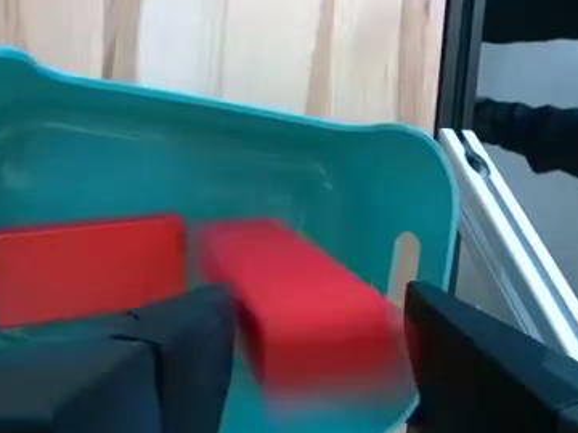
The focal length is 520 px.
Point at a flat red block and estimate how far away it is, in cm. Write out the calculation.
Pixel: (84, 270)
Opposite edges: (82, 221), (92, 315)
Apparent span = sqrt((92 - 82)**2 + (315 - 221)**2) = 95 px
Real span ~ 3.2 cm
Depth = focal length * real span / apparent span = 520 * 3.2 / 95 = 17.5 cm
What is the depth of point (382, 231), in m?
0.20
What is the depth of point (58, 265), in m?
0.17
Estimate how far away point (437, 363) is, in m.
0.09
